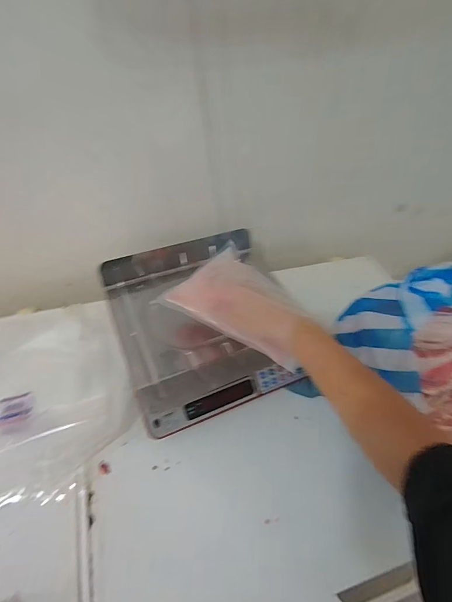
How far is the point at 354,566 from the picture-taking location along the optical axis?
0.514 meters

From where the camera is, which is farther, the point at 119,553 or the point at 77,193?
the point at 77,193

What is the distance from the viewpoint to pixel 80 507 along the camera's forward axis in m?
0.536

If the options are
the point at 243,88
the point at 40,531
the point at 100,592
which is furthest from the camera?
the point at 243,88

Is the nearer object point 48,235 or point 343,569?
point 343,569

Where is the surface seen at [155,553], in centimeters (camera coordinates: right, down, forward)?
(-10.8, 38.6, 51.8)

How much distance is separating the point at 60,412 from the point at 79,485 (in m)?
0.149

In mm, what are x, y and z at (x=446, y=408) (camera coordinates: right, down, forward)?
(369, 179, 569)

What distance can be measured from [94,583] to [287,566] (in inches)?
11.13

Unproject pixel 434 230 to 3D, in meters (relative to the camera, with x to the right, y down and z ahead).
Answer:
(0.621, -0.209, 1.012)

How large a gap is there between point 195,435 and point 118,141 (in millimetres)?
607

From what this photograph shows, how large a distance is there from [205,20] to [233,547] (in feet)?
2.666

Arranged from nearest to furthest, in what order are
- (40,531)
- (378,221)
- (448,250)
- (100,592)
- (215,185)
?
(100,592) → (40,531) → (215,185) → (378,221) → (448,250)

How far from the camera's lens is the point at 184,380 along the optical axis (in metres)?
0.563

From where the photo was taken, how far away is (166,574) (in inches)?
19.99

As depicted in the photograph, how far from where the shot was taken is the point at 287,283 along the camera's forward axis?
1068 millimetres

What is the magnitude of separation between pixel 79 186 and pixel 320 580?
852 millimetres

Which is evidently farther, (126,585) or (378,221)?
(378,221)

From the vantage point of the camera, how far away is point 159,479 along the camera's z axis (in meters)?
0.572

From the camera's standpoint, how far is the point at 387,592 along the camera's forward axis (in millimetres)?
480

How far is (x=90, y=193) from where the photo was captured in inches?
30.27

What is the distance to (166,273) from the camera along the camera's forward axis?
0.749m

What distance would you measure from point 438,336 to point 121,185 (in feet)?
2.349
